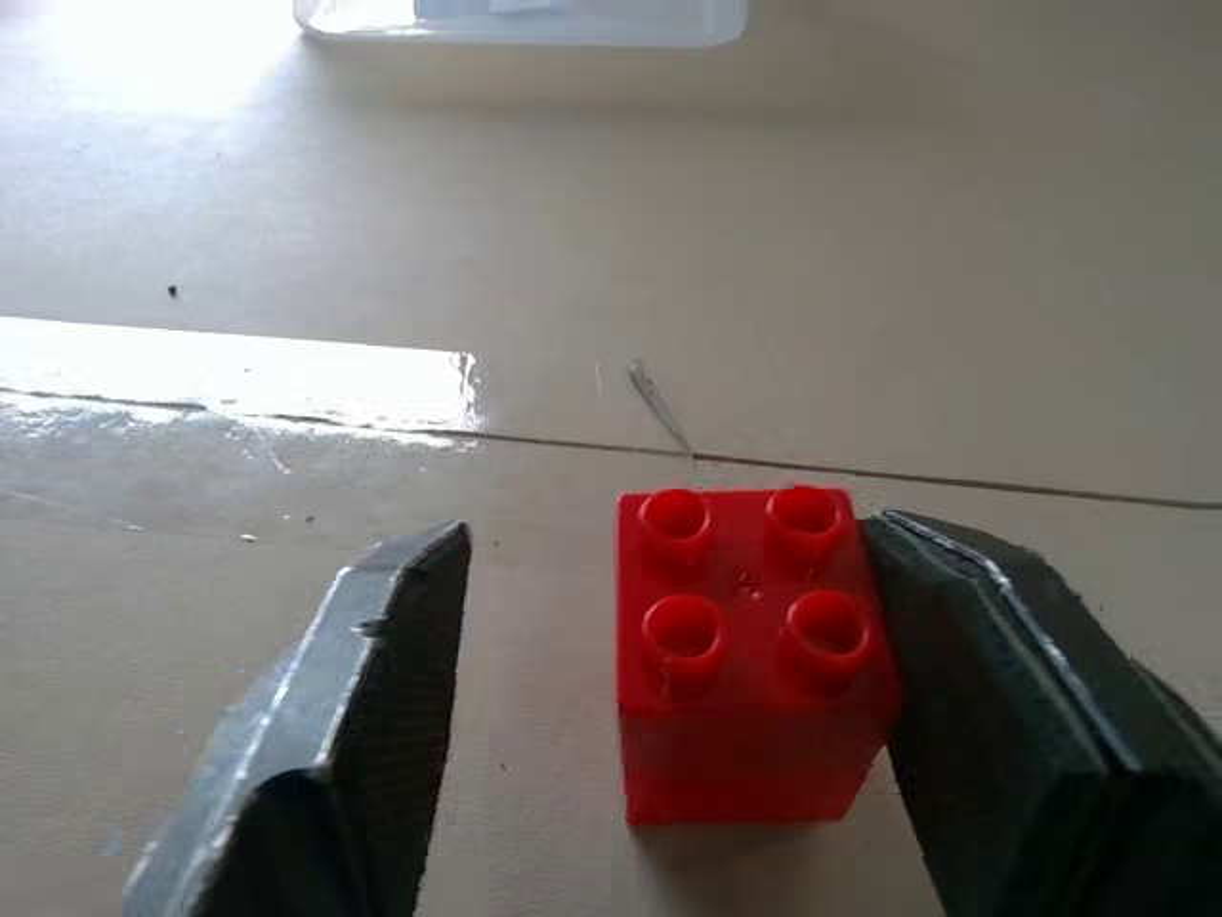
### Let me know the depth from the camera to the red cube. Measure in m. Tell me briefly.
Roughly 0.085 m.

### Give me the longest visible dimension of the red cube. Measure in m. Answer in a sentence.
It measures roughly 0.047 m.

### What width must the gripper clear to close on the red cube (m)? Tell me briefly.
Around 0.031 m across.

